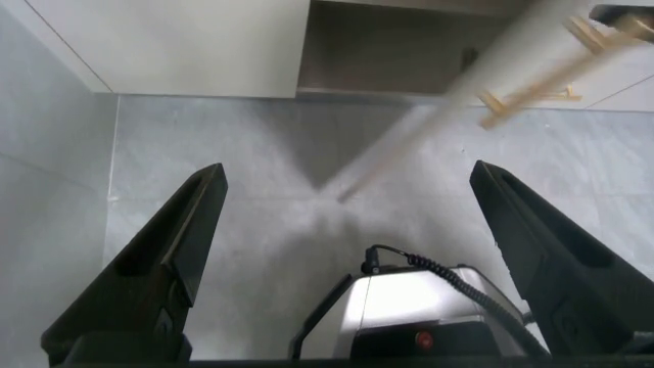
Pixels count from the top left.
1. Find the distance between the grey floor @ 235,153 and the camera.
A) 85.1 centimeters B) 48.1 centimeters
A) 85.1 centimeters
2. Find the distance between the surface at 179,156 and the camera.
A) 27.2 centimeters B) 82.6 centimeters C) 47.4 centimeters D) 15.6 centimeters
B) 82.6 centimeters
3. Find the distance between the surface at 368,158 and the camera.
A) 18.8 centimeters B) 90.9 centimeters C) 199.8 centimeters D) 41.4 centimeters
B) 90.9 centimeters
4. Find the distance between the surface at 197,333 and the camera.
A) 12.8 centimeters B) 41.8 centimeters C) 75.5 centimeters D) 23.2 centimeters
C) 75.5 centimeters
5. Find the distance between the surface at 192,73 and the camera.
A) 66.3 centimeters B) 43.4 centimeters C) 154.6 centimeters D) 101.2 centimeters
A) 66.3 centimeters
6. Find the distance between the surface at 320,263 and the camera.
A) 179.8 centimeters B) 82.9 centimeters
B) 82.9 centimeters
